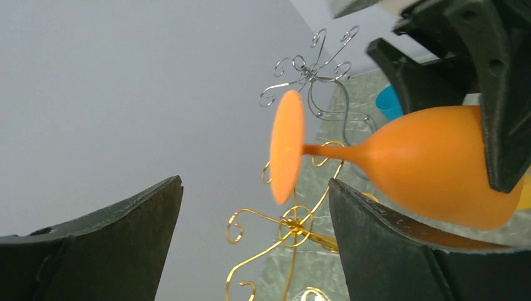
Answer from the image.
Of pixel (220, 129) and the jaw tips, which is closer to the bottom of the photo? The jaw tips
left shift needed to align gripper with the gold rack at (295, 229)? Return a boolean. False
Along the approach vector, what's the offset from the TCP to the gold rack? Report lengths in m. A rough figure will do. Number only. 0.07
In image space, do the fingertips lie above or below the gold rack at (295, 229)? Above
